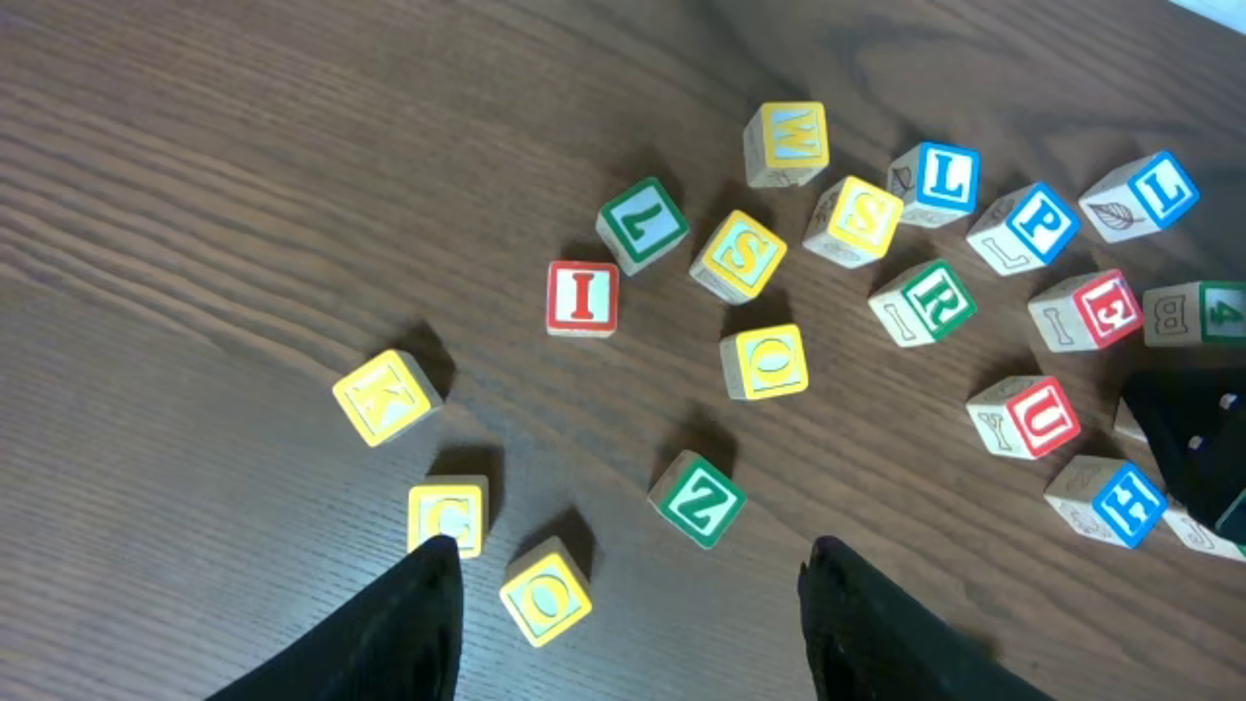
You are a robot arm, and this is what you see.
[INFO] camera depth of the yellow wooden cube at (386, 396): 26.0 centimetres
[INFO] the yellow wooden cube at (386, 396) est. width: 3.4 centimetres
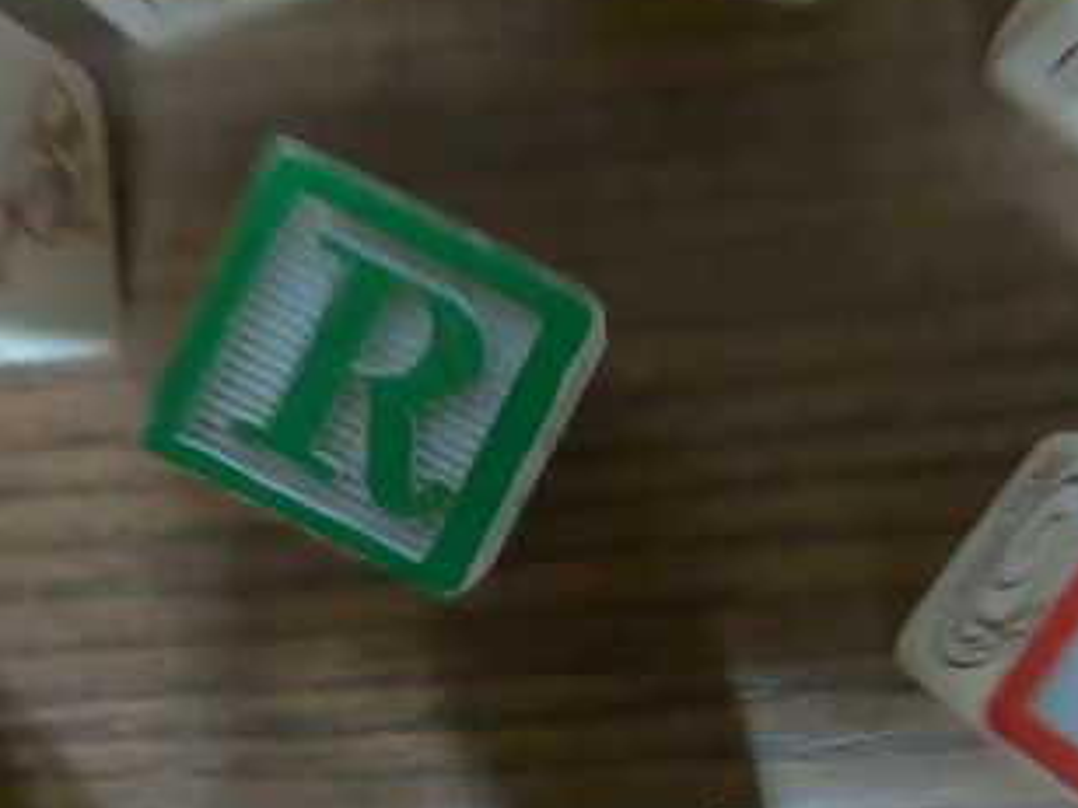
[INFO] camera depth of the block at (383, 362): 9.3 centimetres
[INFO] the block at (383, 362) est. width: 3.1 centimetres
